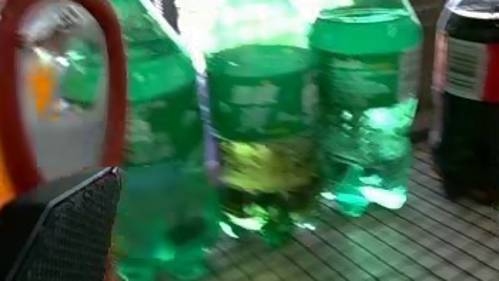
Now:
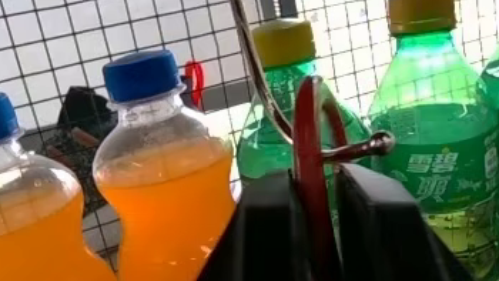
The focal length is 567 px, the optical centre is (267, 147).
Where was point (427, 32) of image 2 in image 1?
out of view
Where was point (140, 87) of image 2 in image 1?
out of view
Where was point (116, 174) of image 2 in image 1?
out of view
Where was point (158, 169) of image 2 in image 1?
out of view
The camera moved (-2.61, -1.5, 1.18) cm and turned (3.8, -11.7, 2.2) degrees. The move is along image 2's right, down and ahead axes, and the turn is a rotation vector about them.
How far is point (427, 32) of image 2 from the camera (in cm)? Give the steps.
Match in image 1: out of view, so can't triangulate
Estimated depth ≈ 25.7 cm
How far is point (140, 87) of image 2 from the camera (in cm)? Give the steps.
Match in image 1: out of view, so can't triangulate
Estimated depth ≈ 21.6 cm
